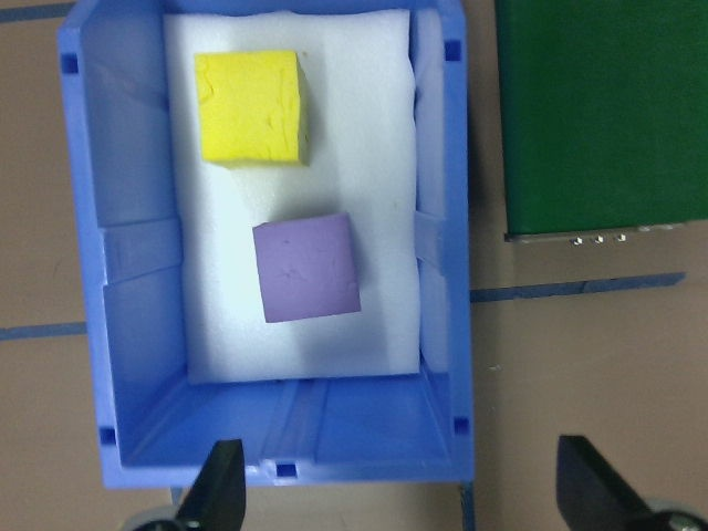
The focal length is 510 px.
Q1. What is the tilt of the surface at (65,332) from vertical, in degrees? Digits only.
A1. 90

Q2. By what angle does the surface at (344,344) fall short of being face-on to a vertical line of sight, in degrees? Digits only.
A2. 1

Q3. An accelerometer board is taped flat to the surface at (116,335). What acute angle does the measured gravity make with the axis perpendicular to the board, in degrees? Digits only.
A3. 86

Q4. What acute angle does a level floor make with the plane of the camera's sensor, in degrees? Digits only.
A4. 7

